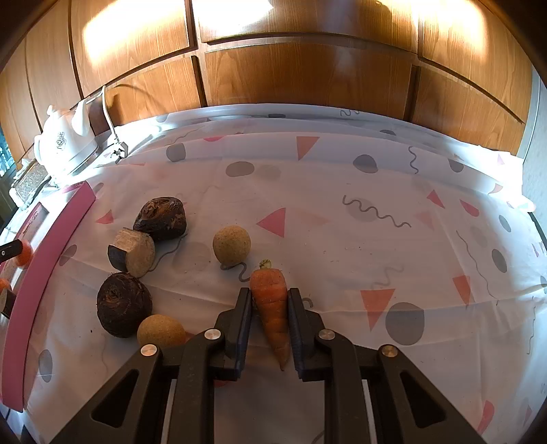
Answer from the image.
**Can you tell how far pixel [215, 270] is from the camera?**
about 5.6 inches

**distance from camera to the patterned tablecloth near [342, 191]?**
about 7.4 inches

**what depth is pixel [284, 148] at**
about 8.7 inches

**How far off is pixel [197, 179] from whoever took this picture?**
about 8.3 inches

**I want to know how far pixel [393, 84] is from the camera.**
about 9.6 inches

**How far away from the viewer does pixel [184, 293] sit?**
about 5.1 inches

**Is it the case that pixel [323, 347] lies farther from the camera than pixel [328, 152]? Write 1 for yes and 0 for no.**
0

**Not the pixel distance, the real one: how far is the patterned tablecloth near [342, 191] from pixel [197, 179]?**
about 5.9 inches

